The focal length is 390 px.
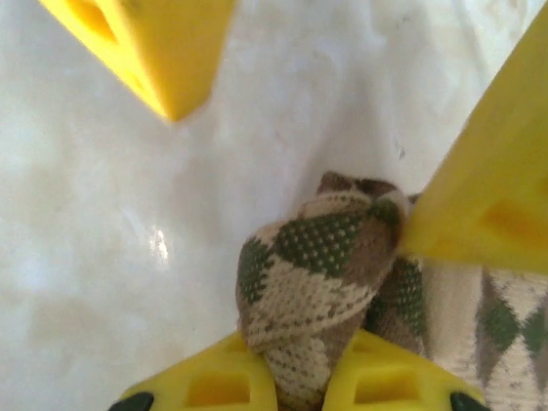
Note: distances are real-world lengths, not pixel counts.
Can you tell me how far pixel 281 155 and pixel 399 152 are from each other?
45mm

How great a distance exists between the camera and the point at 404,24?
151mm

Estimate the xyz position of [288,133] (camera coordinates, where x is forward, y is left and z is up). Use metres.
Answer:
(0.124, -0.005, 0.023)

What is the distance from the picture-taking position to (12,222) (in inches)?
3.74

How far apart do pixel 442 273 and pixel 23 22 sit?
0.135 metres

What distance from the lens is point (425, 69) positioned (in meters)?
0.149

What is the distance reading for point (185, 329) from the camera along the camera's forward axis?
0.333 feet

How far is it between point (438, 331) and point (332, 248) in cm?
5.5

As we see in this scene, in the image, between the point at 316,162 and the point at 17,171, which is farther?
the point at 316,162

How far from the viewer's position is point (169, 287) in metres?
0.103

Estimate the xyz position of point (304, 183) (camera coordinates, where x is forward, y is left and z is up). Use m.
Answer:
(0.122, -0.010, 0.007)

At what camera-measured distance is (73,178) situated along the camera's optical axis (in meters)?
0.101

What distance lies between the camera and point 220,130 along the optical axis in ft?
0.384

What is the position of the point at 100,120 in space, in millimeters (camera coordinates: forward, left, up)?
(107, 48, 24)

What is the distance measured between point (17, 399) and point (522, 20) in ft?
0.769

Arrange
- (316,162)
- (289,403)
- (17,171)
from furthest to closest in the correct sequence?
(316,162) → (17,171) → (289,403)

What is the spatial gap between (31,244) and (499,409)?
0.136 metres

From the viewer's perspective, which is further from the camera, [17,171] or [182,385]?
[17,171]

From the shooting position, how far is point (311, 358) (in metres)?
0.067

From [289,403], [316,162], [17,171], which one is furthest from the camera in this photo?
[316,162]

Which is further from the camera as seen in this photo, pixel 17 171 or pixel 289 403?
pixel 17 171

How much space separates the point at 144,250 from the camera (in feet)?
0.337

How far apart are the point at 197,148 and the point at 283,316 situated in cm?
6.3
